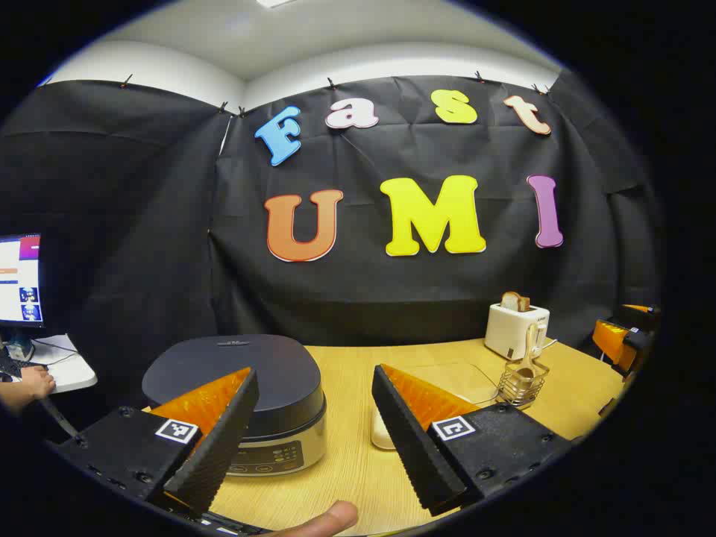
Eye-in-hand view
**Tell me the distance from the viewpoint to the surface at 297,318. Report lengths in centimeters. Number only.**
78.3

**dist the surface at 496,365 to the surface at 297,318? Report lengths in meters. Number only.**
0.652

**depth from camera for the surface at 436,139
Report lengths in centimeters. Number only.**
70.0

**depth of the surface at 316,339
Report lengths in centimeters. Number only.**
78.4

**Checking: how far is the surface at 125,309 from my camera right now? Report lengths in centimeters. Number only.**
52.1

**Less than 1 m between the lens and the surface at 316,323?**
Yep.

